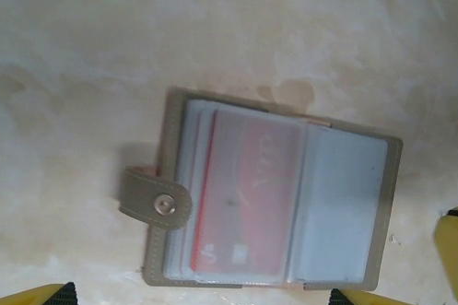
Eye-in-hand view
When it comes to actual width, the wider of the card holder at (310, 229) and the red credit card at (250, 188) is the card holder.
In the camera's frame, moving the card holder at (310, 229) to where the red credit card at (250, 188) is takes 3.9 centimeters left, 2.6 centimeters up and 1.9 centimeters back.
